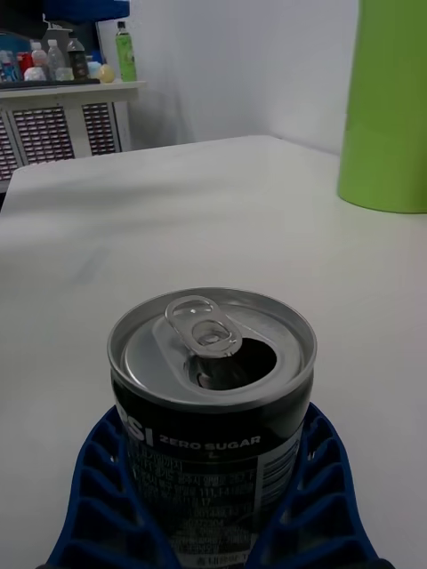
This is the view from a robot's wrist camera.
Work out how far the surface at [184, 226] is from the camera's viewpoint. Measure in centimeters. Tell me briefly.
About 42 cm from the camera.

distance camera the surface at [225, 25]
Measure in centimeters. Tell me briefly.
Approximately 95 cm.

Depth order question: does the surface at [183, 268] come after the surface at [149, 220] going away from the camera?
No

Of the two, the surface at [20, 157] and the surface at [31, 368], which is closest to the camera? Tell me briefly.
The surface at [31, 368], it seems.

